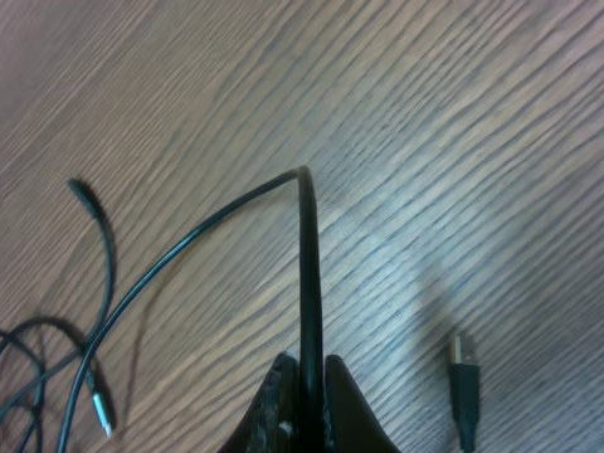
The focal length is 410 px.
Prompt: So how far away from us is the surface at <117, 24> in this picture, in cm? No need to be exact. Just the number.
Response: 31

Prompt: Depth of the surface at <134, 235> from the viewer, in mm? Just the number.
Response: 284

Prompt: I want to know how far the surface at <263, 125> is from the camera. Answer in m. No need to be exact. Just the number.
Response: 0.26

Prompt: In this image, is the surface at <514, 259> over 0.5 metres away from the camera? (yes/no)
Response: no

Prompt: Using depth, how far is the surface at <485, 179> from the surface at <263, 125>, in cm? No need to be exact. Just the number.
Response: 13

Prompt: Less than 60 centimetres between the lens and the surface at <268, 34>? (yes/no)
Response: yes

